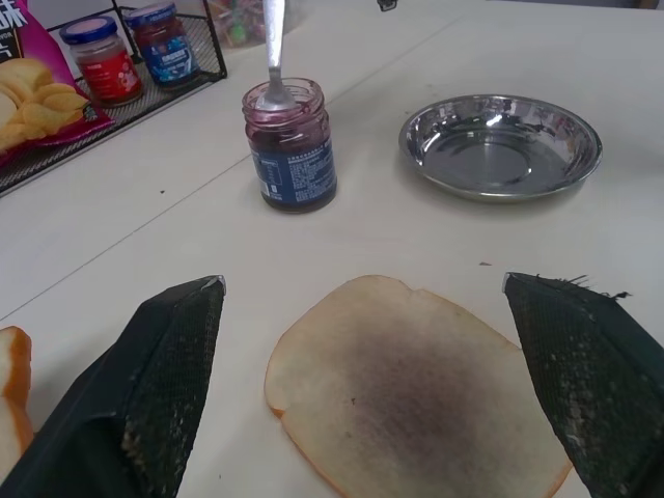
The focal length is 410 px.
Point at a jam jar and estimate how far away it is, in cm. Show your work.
Pixel: (288, 140)
Edges: (251, 151), (330, 140)
Span in the image = √((330 - 251)² + (151 - 140)²) = 80 px
Physical span ≈ 5.2 cm
Depth = focal length × physical span / span in the image = 410 × 5.2 / 80 = 26.6 cm
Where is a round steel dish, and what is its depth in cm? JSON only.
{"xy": [488, 147], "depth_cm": 32.5}
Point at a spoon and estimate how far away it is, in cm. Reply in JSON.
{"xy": [277, 99], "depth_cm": 26.1}
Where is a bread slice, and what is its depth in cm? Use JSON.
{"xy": [405, 398], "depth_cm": 18.0}
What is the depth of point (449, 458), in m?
0.161
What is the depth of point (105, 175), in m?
0.374
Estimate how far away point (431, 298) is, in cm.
22.0
